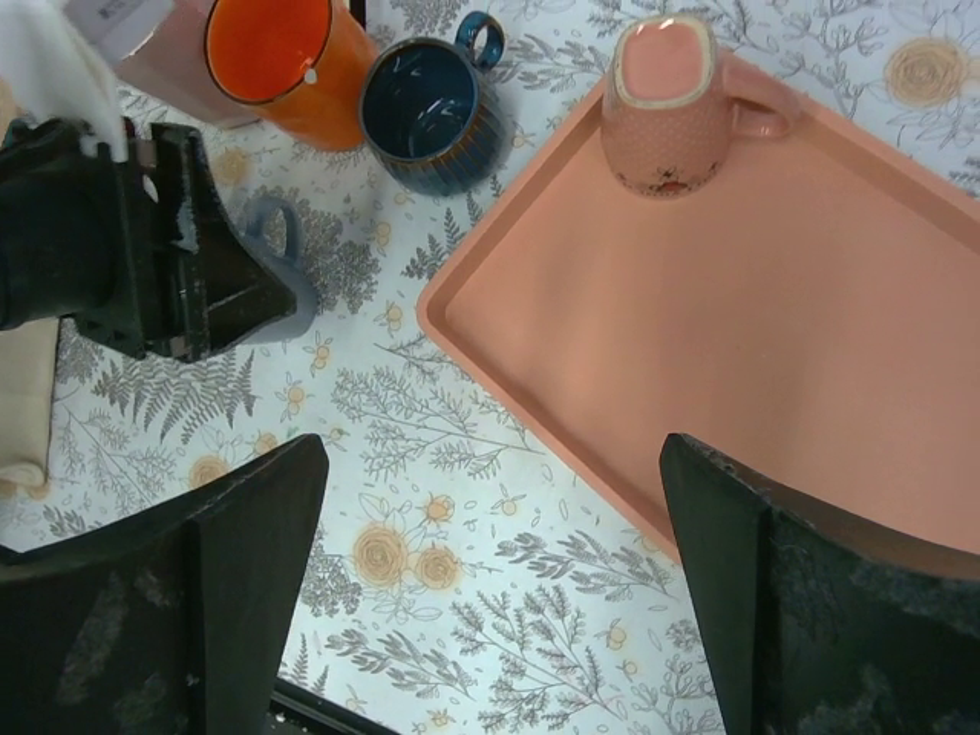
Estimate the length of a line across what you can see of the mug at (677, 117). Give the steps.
True size ~ 8.6 cm
Edge pixels: (624, 186), (729, 52)
Apparent size = sqrt((729 - 624)**2 + (186 - 52)**2) = 170 px
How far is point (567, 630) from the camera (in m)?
0.366
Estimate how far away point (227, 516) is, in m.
0.098
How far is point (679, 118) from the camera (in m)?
0.267
